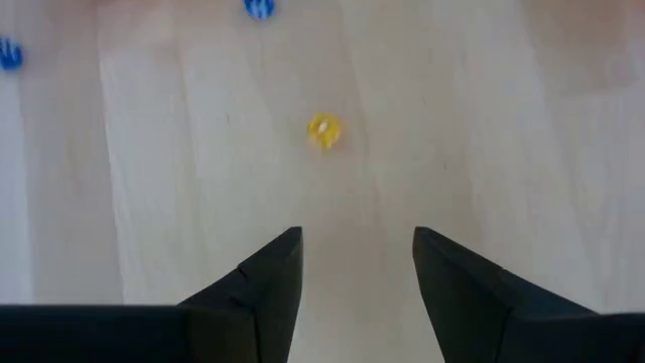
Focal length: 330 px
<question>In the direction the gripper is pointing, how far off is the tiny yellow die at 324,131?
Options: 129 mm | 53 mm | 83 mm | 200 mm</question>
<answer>83 mm</answer>
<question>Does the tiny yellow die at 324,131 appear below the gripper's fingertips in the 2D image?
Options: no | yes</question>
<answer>no</answer>
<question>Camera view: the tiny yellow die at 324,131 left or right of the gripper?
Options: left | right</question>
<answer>left</answer>
